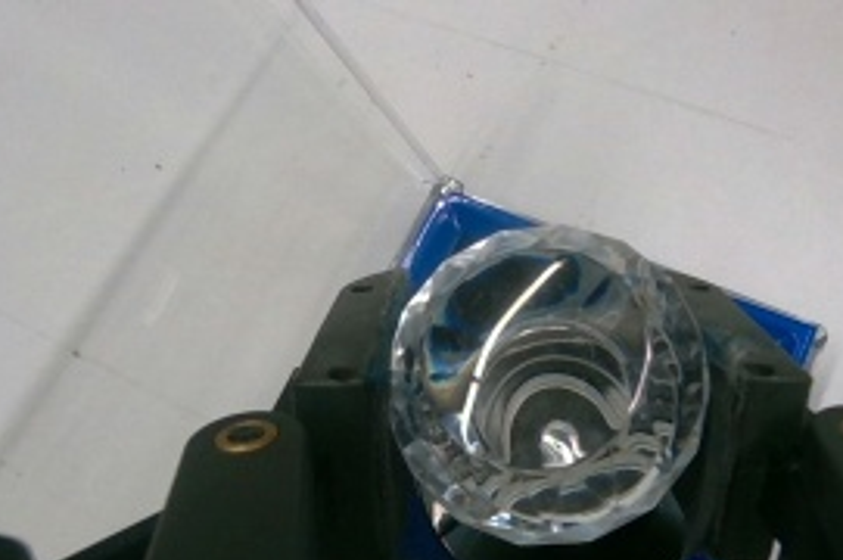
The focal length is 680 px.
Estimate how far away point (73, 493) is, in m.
0.15
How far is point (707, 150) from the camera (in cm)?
16.2
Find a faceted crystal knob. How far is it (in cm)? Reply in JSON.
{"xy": [542, 343], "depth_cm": 9.8}
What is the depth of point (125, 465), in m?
0.15
